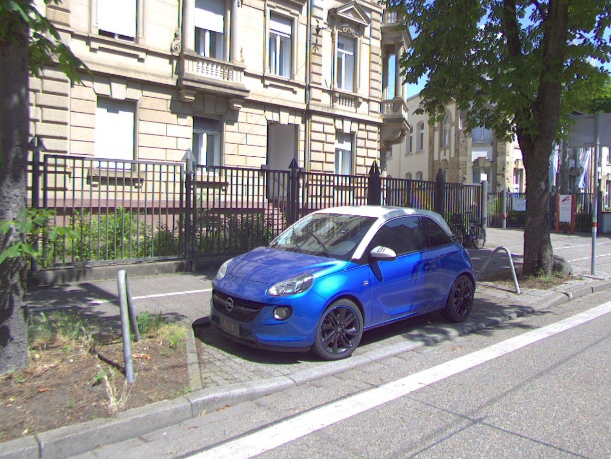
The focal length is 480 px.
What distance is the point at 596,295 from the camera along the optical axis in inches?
324

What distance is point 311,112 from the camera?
1839cm

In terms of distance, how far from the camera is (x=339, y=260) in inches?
197

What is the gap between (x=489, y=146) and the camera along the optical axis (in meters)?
29.0

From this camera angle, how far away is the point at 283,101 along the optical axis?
17431 millimetres

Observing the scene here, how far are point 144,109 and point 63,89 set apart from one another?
2.30 meters

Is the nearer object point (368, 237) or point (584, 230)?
point (368, 237)

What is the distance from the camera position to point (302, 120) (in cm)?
1832

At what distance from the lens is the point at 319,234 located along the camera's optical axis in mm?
5650

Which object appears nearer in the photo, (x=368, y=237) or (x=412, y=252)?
(x=368, y=237)

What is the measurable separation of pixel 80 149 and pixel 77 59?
10.4m

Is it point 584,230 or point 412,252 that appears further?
point 584,230

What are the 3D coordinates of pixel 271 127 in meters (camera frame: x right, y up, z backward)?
(-1.38, 4.01, -19.62)

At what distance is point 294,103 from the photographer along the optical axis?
17811 millimetres

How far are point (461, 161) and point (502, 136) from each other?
20.6 metres

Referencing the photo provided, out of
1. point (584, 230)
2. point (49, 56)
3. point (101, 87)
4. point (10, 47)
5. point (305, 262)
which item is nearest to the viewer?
point (10, 47)

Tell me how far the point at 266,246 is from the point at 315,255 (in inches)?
42.2

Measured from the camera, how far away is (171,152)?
49.2 ft

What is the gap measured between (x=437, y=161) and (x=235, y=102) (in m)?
20.0

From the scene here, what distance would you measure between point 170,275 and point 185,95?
8012mm

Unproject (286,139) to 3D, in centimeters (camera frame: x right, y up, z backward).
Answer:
(-74, 342, -1904)

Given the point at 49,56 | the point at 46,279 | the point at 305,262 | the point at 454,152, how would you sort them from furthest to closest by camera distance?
the point at 454,152
the point at 46,279
the point at 305,262
the point at 49,56

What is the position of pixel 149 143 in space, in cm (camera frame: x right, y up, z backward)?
(-468, 249, -1450)
